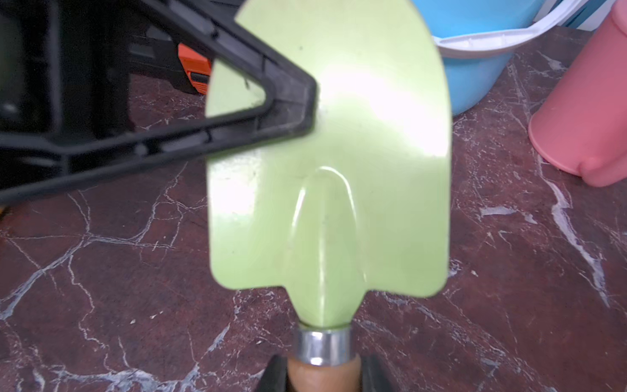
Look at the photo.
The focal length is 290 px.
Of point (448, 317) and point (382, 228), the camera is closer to point (382, 228).
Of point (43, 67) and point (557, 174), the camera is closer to point (43, 67).
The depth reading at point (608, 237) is 9.6 inches.
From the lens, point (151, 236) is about 10.5 inches away.
